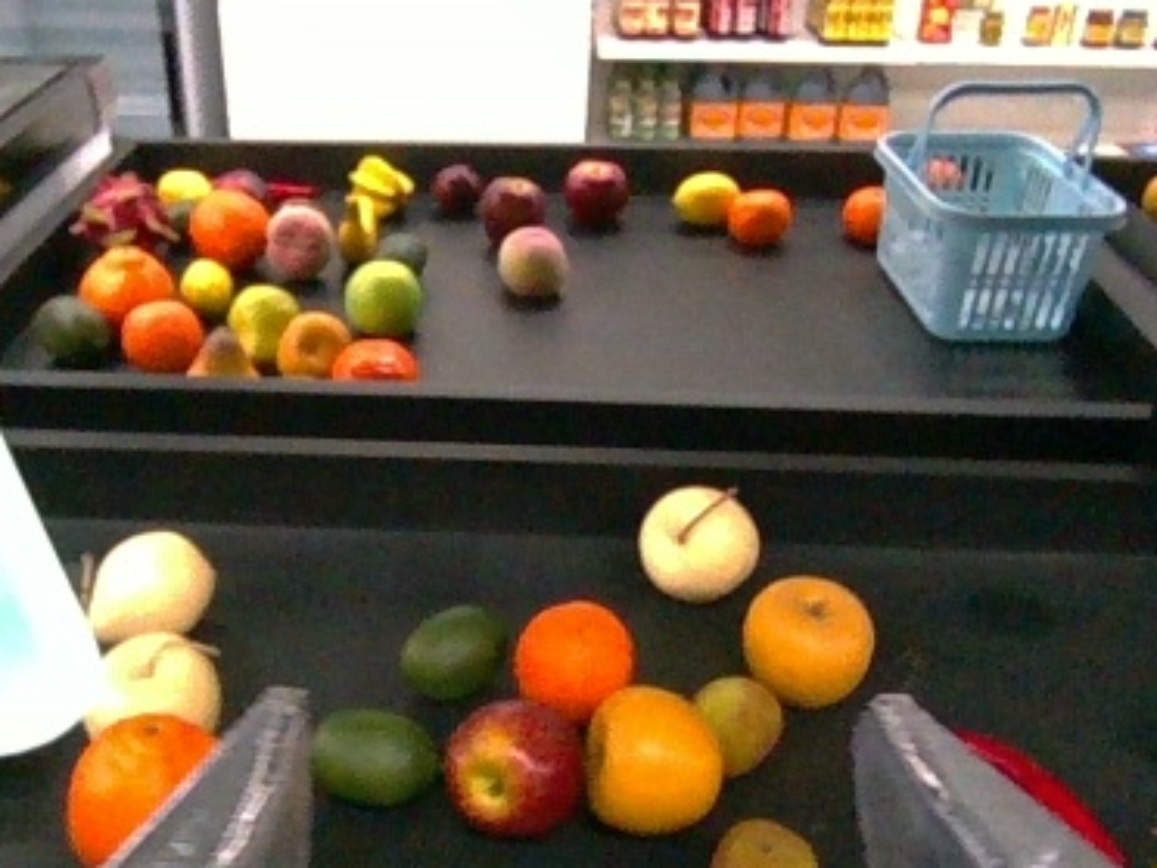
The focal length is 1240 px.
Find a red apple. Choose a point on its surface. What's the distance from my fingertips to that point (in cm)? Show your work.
Where the fingertips would meet: at (575, 738), depth: about 10.0 cm
Red apple: at (517, 754), depth: about 70.7 cm
Ahead = object depth - fingertip depth = 70.7 - 10.0 = 60.7 cm
Right of the fingertips: about 1.5 cm
Down from the fingertips: about 14.5 cm
Total distance = sqrt(ahead^2 + right^2 + down^2) = sqrt(60.7^2 + 1.5^2 + 14.5^2) = 62.4 cm
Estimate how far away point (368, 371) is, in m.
1.142
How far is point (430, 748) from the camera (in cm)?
74.9
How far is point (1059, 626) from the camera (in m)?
0.909
